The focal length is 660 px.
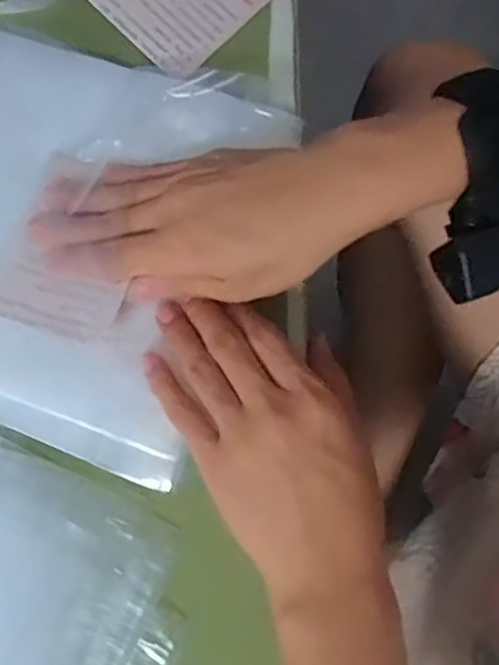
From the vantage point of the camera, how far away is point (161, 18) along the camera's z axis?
38.4cm

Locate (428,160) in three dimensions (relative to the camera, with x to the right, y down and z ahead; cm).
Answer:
(7.7, -7.4, 28.3)

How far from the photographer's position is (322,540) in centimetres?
28.7

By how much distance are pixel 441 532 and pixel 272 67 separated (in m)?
0.323

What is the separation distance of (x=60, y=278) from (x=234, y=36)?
0.596 ft

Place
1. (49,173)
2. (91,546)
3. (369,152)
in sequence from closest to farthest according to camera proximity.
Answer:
(369,152), (91,546), (49,173)

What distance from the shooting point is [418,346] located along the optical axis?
1.777 ft

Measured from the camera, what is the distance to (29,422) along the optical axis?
0.333m

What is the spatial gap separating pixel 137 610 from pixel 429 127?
25.7 cm

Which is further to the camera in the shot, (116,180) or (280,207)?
(116,180)

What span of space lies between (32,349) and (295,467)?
0.487 feet

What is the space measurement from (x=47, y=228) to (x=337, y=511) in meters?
0.208

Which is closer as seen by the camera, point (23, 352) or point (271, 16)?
point (23, 352)

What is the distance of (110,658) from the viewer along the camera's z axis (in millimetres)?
314

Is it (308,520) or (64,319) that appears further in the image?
(64,319)

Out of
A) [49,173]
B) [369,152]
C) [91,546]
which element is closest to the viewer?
[369,152]

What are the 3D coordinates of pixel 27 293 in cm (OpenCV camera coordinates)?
(-11.8, -2.1, 34.5)

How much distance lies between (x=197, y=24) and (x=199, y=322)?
19.1 centimetres

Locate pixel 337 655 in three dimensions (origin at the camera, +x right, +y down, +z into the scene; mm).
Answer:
(35, 128, 276)

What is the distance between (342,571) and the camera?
28.4 centimetres

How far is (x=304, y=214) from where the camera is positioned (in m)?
0.288

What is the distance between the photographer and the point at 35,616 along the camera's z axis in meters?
0.314

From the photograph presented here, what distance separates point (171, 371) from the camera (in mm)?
318
